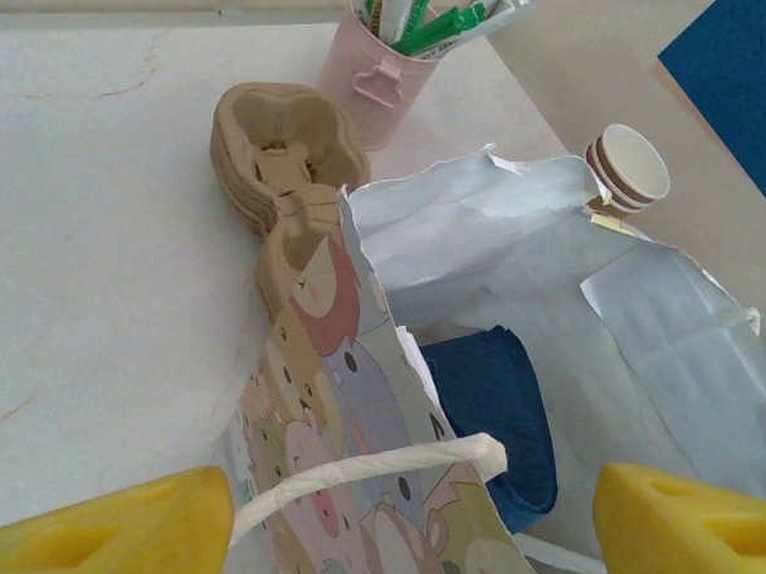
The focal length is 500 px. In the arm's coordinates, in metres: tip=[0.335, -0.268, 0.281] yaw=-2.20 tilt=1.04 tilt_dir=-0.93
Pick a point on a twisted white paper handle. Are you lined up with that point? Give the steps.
Twisted white paper handle: pixel (481, 451)
Going straight down, the gripper lands at: (216, 560)
Offset right in the image ≈ 0.016 m
Offset up in the image ≈ 0.009 m
Image right, in the arm's axes = (cos(yaw), sin(yaw)) = (cos(-2.20), sin(-2.20)) = (-0.589, -0.808)
Image up, in the arm's axes = (-sin(yaw), cos(yaw)) = (0.808, -0.589)
Move = offset right × image right + offset up × image up = 0.016 × (-0.589, -0.808) + 0.009 × (0.808, -0.589) = (-0.002, -0.018) m
New position = tip + move = (0.335, -0.268) + (-0.002, -0.018) = (0.333, -0.286) m
Distance to move = √((-0.002)² + (-0.018)²) = 0.018 m
Lined up (within 0.02 m)? 0.018 < 0.02, so yes
